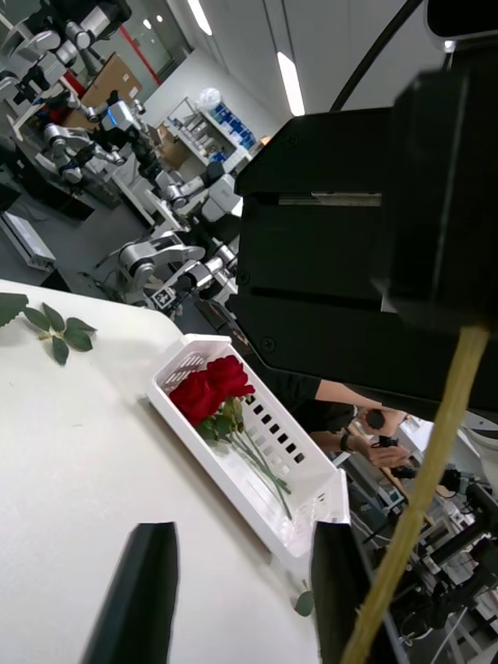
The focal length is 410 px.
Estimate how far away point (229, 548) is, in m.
0.51
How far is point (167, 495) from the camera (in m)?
0.49
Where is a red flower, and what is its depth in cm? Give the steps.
Pixel: (228, 377)
Edges: (218, 359), (237, 396)
Apparent size = √((237 − 218)² + (396 − 359)²) = 42 px
True size ≈ 7.2 cm
Depth = focal length × true size ÷ apparent size = 410 × 7.2 ÷ 42 = 70.3 cm
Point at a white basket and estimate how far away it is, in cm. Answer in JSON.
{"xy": [315, 488], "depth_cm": 78.4}
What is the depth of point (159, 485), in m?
0.49
